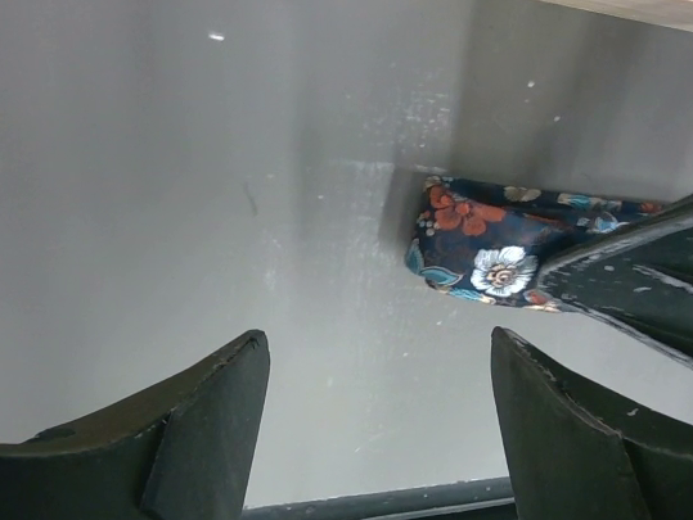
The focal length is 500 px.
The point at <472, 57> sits 20.7 cm from the camera.
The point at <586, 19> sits 21.2 cm from the camera.
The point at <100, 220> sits 19.8 cm from the camera.
